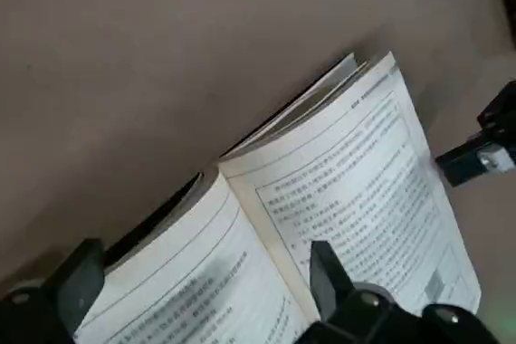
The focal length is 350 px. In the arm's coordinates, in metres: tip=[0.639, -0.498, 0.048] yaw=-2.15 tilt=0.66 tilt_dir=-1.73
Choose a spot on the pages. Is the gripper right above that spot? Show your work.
Pages: at (204, 276)
Going straight down, the gripper lands at: (200, 242)
Error right in the image ~ 0.003 m
Error up in the image ~ -0.015 m
Image right, in the arm's axes = (cos(yaw), sin(yaw)) = (cos(-2.15), sin(-2.15)) = (-0.547, -0.837)
Image up, in the arm's axes = (-sin(yaw), cos(yaw)) = (0.837, -0.547)
Move = error right * image right + error up * image up = 0.003 * (-0.547, -0.837) + (-0.015) * (0.837, -0.547) = (-0.014, 0.006) m
Target = tip + move = (0.639, -0.498) + (-0.014, 0.006) = (0.625, -0.492) m
Distance to move = sqrt((-0.014)**2 + 0.006**2) = 0.015 m
Lined up (within 0.02 m)? 0.015 < 0.02, so yes
